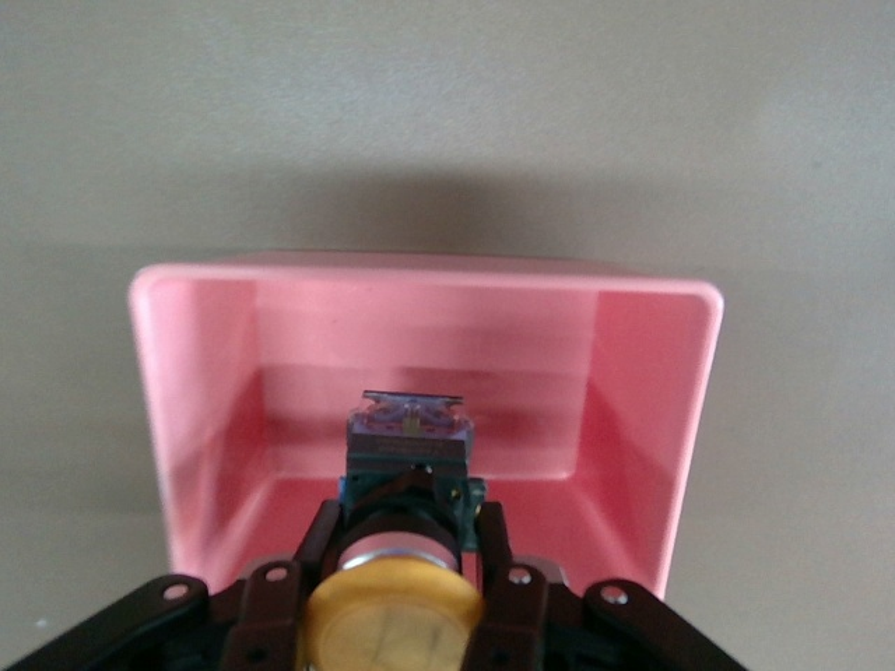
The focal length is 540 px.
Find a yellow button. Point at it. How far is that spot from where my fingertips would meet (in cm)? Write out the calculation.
Where the fingertips would meet: at (415, 534), depth ≈ 16.4 cm
Yellow button: at (393, 614), depth ≈ 10.2 cm
Ahead = object depth − fingertip depth = 10.2 − 16.4 = -6.2 cm
Right of the fingertips ≈ 0.0 cm
Down from the fingertips ≈ -0.7 cm
Total distance = √(ahead² + right² + down²) = √((-6.2)² + 0.0² + (-0.7)²) = 6.2 cm
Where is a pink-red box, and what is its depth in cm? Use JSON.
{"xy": [579, 362], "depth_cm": 21.8}
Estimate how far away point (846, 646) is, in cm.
27.7
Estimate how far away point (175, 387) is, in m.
0.14
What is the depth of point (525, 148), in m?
0.19
